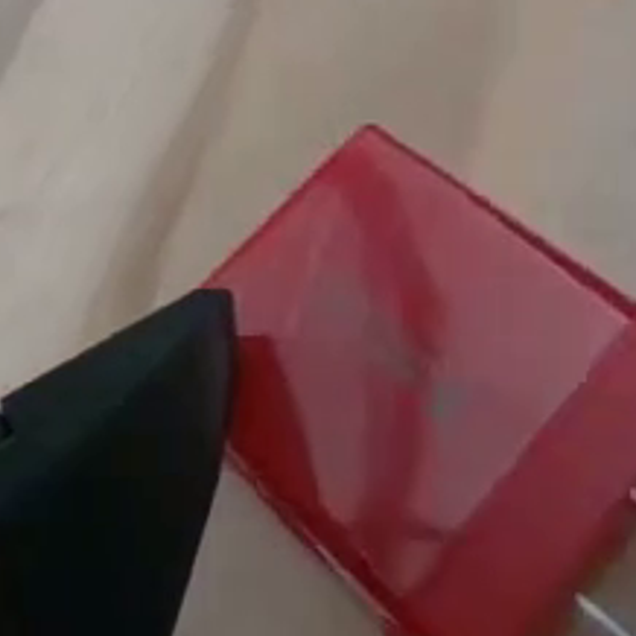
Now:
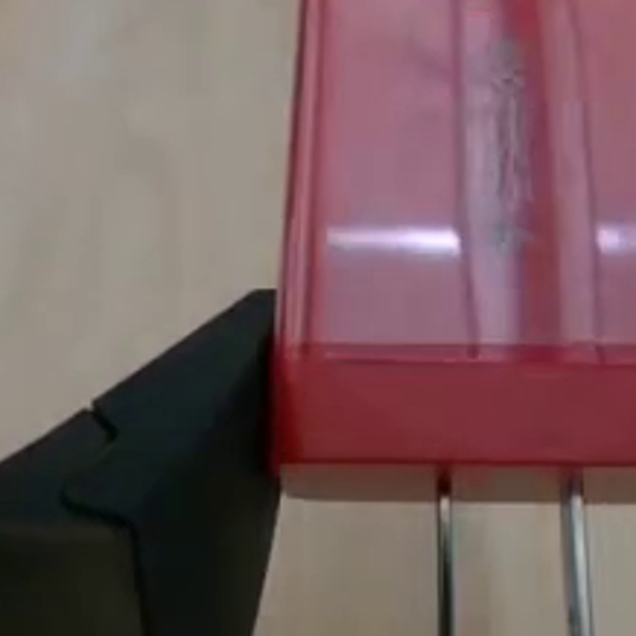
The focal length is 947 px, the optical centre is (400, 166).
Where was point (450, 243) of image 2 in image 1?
moved
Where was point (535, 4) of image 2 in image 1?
moved
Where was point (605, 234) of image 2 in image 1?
moved
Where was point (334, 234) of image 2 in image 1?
moved
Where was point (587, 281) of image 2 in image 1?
moved
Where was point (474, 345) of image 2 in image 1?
moved
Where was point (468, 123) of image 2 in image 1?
moved
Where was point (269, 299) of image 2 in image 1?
on the gripper
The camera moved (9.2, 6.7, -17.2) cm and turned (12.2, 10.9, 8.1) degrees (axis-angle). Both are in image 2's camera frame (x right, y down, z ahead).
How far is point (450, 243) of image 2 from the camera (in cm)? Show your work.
Match in image 1: it moved, so can't triangulate
Depth ≈ 8.9 cm
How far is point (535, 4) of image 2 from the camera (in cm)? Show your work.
Match in image 1: it moved, so can't triangulate
Depth ≈ 10.3 cm
